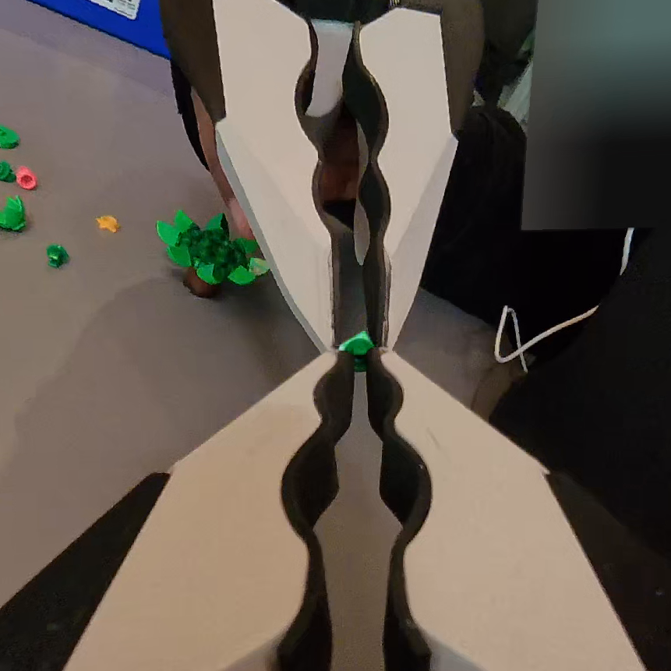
Prompt: Checking: how far is the spot at (x=141, y=566) from my camera right now (inches)? Round it. Spell it out.
Response: Three inches.

Prompt: Could you check which is nearer to the camera, the spot at (x=453, y=539) or the spot at (x=62, y=153)?
Response: The spot at (x=453, y=539).

Prompt: Tell me how far into the scene the spot at (x=422, y=421) sits, measured from the camera. Answer in inches. Round it. Spell it out.
Response: Four inches.

Prompt: How much further from the camera does the spot at (x=584, y=429) appear to be than the spot at (x=418, y=489) (inches)? Round it. Spell it out.
Response: Six inches.

Prompt: Please compute the straight-line distance between the spot at (x=141, y=566) and the spot at (x=64, y=187). Answer in inches. Round it. Spell it out.
Response: Eleven inches.

